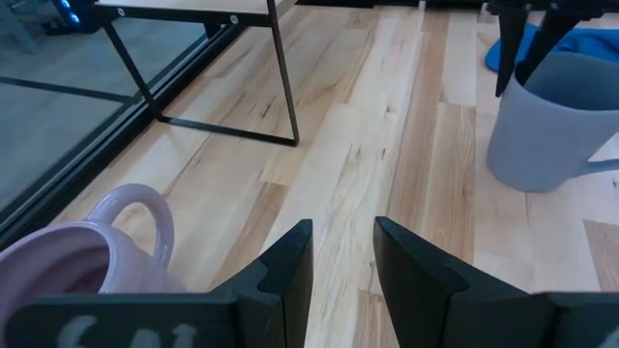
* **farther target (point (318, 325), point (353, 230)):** point (353, 230)
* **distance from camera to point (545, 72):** 27 cm
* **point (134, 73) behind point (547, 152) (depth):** 12 cm
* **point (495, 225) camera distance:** 28 cm
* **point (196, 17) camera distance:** 28 cm
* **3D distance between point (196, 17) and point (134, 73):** 15 cm
